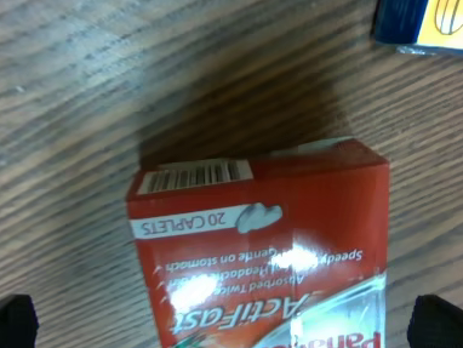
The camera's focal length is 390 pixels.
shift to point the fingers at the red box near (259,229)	right 11 millimeters, up 14 millimeters
